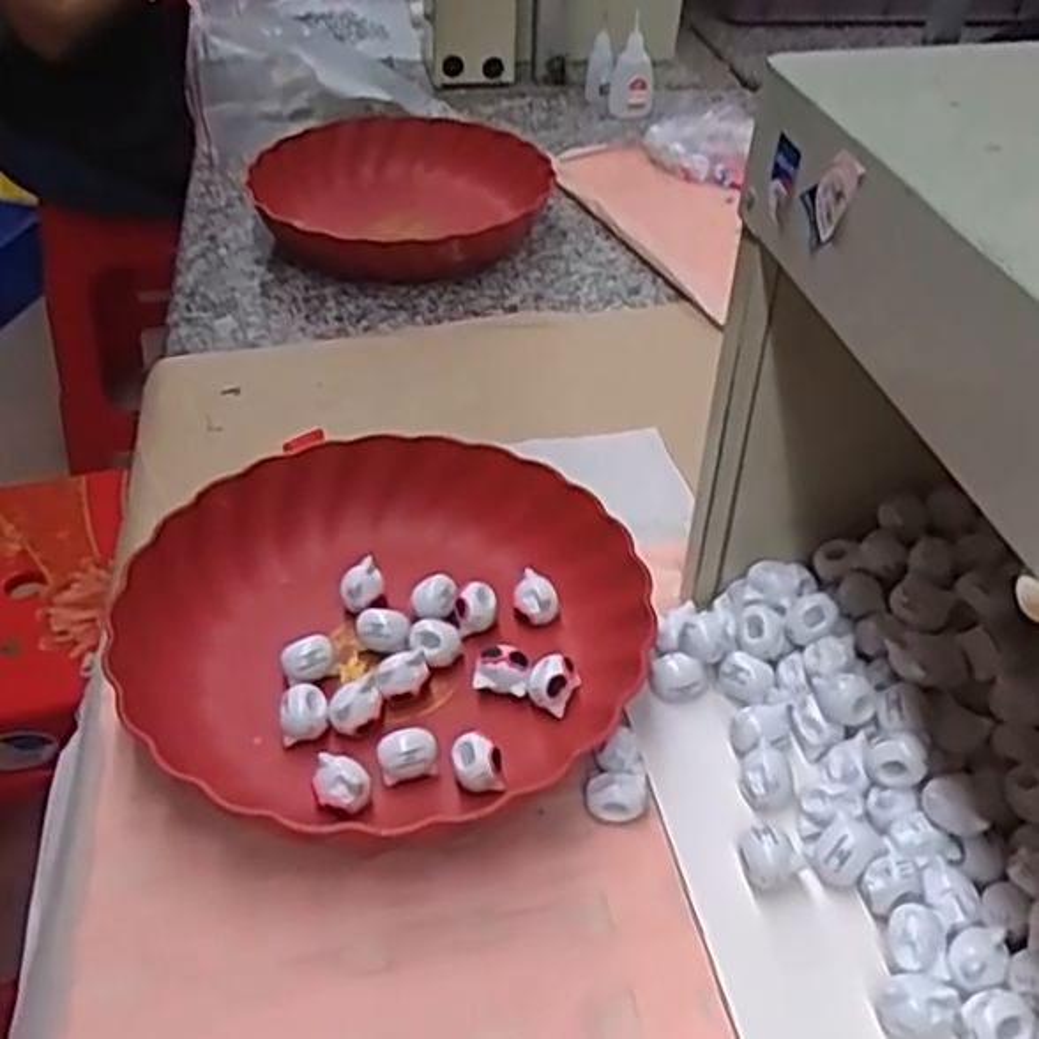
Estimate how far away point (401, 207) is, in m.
0.881
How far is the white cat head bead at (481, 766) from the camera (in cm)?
46.4
